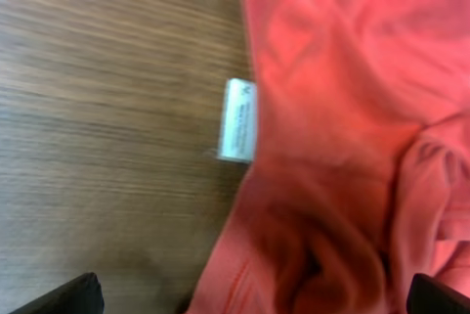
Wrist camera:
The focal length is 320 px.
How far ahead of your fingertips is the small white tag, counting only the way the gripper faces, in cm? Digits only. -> 6
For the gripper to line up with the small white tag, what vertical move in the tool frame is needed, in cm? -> up 3
